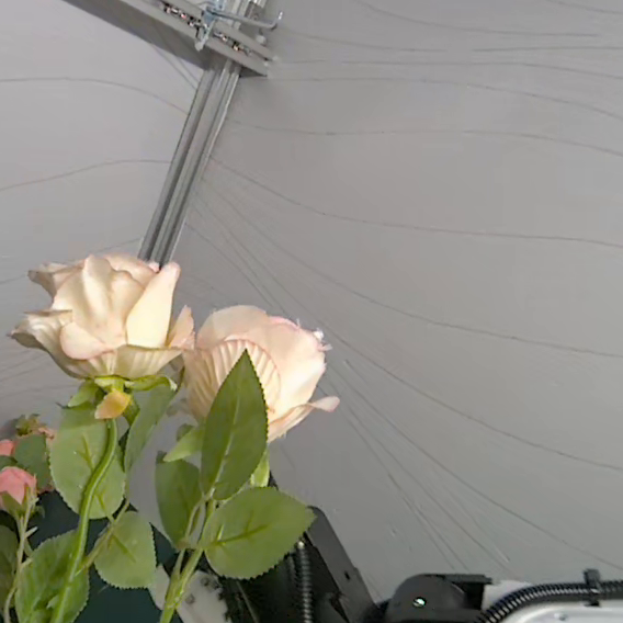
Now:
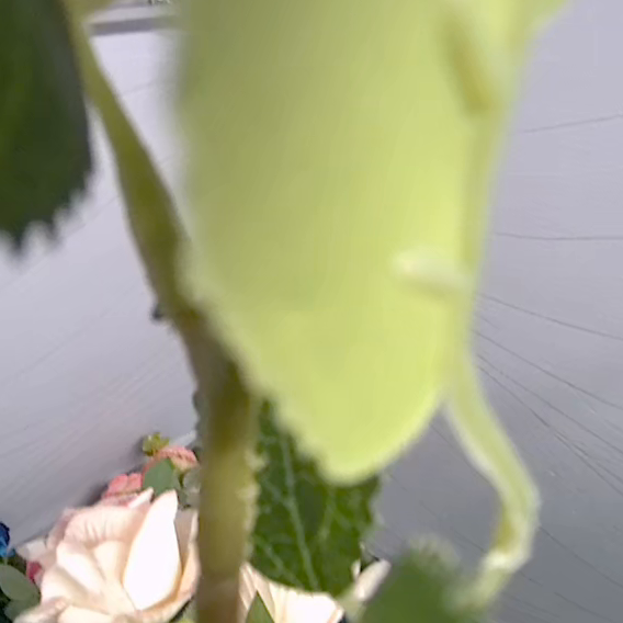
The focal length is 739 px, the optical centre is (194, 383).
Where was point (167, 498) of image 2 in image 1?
[173, 279]
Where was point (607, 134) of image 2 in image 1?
[501, 250]
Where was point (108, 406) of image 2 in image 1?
[1, 369]
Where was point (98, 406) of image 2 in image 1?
out of view
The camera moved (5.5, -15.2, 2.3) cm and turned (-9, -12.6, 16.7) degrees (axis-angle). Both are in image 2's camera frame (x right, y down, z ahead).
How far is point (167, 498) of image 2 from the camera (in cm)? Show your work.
Match in image 1: (173, 279)
Lens distortion: small, but non-square pixels can throw off triangulation
Estimated depth ≈ 31.3 cm
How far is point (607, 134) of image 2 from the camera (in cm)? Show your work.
Match in image 1: (501, 250)
Lens distortion: small, but non-square pixels can throw off triangulation
Estimated depth ≈ 62.4 cm
